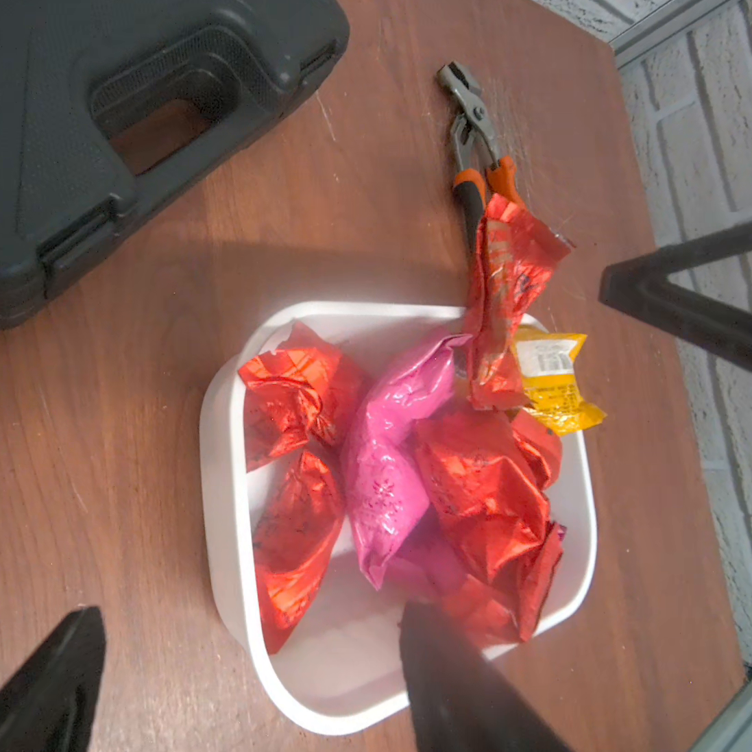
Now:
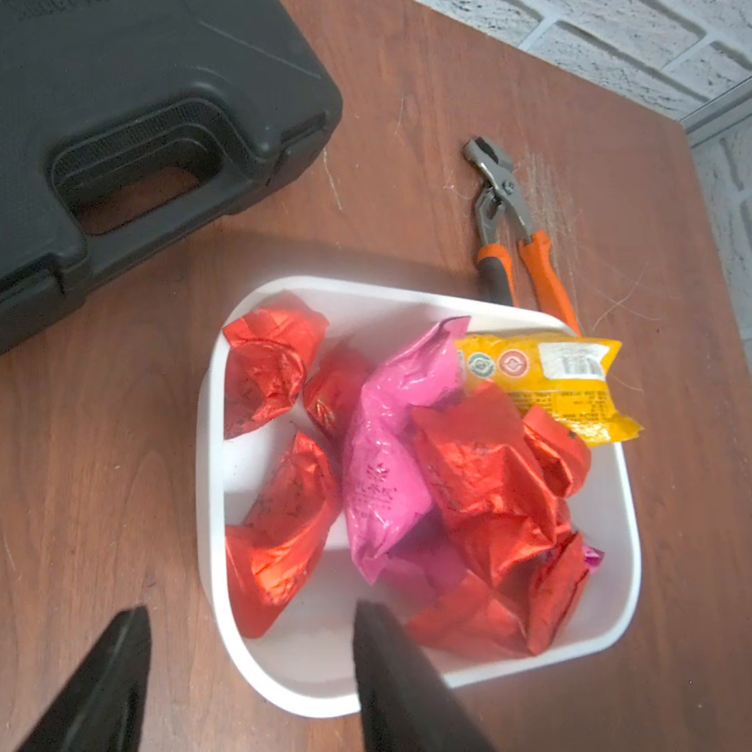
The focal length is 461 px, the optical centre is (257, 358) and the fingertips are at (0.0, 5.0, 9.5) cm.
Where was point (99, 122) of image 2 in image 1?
[131, 53]
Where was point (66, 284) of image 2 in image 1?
[118, 229]
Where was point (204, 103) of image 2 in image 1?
[224, 31]
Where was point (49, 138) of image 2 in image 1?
[88, 72]
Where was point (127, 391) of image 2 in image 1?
[163, 333]
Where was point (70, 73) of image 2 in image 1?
out of view
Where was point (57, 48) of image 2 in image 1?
out of view
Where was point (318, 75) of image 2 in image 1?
out of view
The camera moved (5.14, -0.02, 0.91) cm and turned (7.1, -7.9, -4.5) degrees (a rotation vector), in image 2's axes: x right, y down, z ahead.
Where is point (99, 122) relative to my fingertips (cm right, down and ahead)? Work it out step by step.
Match in image 1: (131, 53)
Lens distortion: small
With the camera's turn undone = (131, 53) rotated by (-7.1, 7.9, 4.5) degrees = (223, 129)
Parallax in x = 223 − 99 = 124 px
Pixels from centre = 223 − 257 = -34 px
Depth = (focal length × move right − pixels from centre × move ahead) ÷ parallax = (461 × 5.14 − (-34) × 0.91) ÷ 124 = (2369.54 − (-30.94)) ÷ 124 = 2400.48 ÷ 124 = 19.4 cm
Right of the camera ≈ -6.7 cm
Down from the camera ≈ -9.3 cm
Offset = (right, down, depth) − fingertips = (-6.7, -9.3, 19.4) − (0.0, 5.0, 9.5) = (-6.7, -14.3, 9.9) cm
Between the fingers? no
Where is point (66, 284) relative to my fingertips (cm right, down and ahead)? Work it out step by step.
Match in image 1: (118, 229)
Lens distortion: small
With the camera's turn undone = (118, 229) rotated by (-7.1, 7.9, 4.5) degrees = (195, 284)
Parallax in x = 195 − 66 = 129 px
Pixels from centre = 195 − 257 = -62 px
Depth = (focal length × move right − pixels from centre × move ahead) ÷ parallax = (461 × 5.14 − (-62) × 0.91) ÷ 129 = (2369.54 − (-56.42)) ÷ 129 = 2425.96 ÷ 129 = 18.8 cm
Right of the camera ≈ -7.8 cm
Down from the camera ≈ -2.8 cm
Offset = (right, down, depth) − fingertips = (-7.8, -2.8, 18.8) − (0.0, 5.0, 9.5) = (-7.8, -7.8, 9.3) cm
Between the fingers? no
